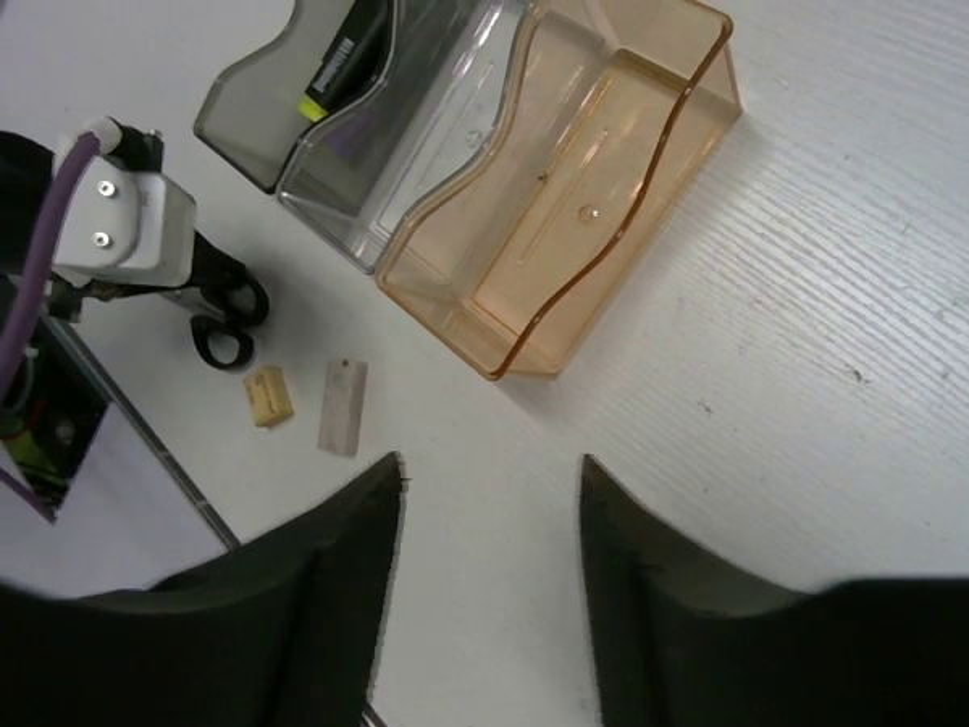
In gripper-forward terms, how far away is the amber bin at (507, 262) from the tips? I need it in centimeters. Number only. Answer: 18
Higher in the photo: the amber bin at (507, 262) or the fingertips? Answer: the amber bin at (507, 262)
